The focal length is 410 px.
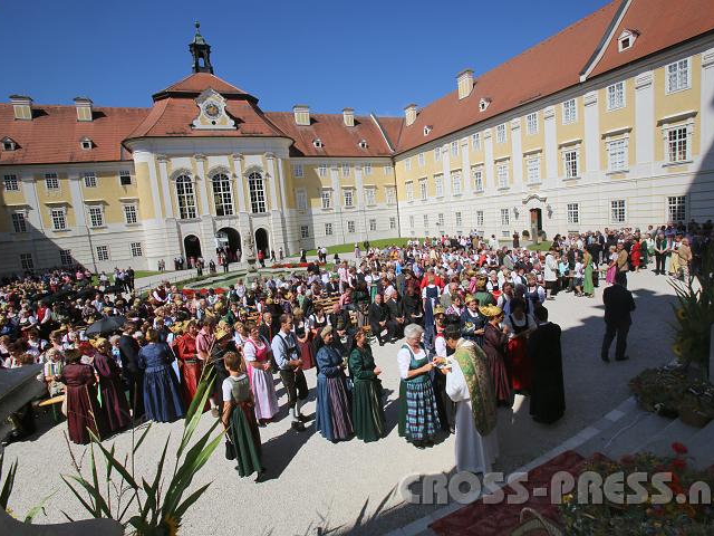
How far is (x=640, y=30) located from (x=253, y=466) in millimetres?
30100

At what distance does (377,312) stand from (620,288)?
5.97 metres

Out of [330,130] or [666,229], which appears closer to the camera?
[666,229]

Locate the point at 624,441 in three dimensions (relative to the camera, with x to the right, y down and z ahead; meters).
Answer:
(3.44, 2.23, 5.14)

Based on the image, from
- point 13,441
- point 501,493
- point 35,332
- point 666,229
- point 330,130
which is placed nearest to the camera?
point 501,493

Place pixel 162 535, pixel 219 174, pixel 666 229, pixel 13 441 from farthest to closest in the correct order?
pixel 219 174
pixel 666 229
pixel 13 441
pixel 162 535

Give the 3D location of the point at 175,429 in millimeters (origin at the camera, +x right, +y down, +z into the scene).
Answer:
(-3233, 2884, 7407)

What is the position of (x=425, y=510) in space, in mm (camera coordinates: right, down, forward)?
(795, 2795, 4671)

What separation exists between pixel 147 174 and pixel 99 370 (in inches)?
1234

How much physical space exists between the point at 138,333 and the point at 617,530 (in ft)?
34.0

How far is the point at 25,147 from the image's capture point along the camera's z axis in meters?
36.1

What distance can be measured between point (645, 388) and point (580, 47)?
29846mm

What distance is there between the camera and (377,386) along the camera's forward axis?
6.22m

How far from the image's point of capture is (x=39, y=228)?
119ft

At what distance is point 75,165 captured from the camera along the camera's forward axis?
36736 mm

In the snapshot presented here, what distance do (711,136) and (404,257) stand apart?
53.9 ft

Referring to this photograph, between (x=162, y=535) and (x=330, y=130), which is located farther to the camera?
(x=330, y=130)

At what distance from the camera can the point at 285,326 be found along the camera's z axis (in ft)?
23.8

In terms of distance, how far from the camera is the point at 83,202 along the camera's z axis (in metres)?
37.1

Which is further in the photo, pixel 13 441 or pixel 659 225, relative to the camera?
pixel 659 225

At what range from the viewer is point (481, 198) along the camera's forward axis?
35522 millimetres

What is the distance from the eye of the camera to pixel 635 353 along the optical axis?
8.13 metres

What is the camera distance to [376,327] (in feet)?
37.6
